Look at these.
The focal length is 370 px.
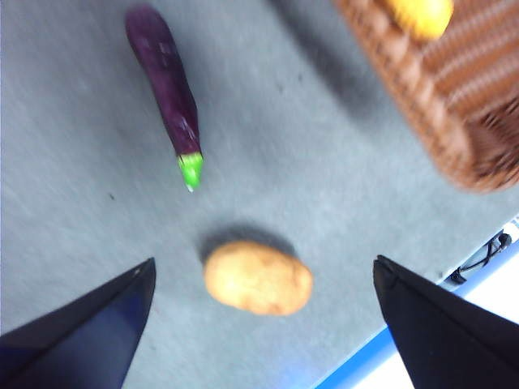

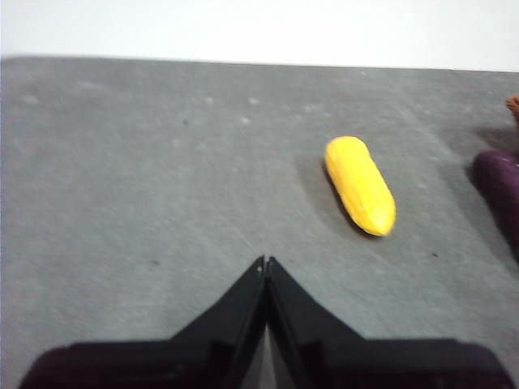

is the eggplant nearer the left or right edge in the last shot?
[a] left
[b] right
[b] right
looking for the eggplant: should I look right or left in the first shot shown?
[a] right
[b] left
[b] left
